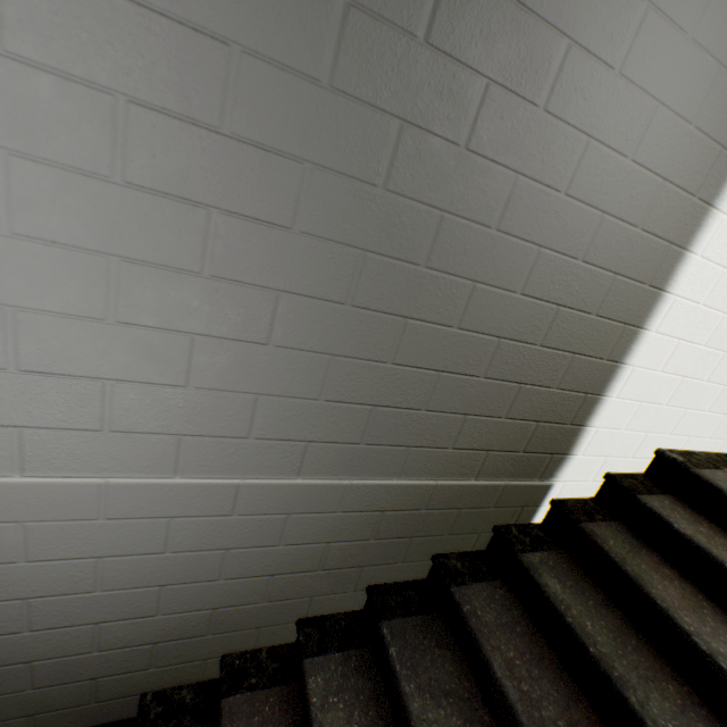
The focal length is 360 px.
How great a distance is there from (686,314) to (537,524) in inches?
48.8

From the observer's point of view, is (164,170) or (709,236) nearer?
(164,170)

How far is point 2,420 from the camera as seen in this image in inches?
37.0

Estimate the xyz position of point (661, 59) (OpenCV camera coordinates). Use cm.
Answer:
(89, -90, 108)

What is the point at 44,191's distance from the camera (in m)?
0.78

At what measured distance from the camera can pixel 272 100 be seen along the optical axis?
0.83m

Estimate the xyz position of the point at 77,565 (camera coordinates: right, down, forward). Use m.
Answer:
(-0.94, 0.66, 1.19)

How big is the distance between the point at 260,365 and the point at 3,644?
132 cm

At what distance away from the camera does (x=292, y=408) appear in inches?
47.0

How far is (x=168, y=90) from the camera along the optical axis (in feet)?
2.53

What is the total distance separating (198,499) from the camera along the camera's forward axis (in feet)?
4.03

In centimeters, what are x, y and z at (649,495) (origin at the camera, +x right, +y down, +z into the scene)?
(146, 67, 185)

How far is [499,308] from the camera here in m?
1.28

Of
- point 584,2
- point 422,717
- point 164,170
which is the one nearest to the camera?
point 164,170

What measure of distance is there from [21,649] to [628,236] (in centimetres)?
260

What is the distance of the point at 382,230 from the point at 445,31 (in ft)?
1.56

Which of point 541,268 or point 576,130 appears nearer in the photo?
point 576,130

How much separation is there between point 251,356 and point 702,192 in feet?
5.65

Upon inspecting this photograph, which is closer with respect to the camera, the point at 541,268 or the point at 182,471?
the point at 182,471

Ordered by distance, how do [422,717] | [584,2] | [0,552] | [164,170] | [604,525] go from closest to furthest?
1. [164,170]
2. [584,2]
3. [0,552]
4. [422,717]
5. [604,525]

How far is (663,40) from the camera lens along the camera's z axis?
1.06 meters

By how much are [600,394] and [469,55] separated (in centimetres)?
144

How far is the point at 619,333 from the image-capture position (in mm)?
1533
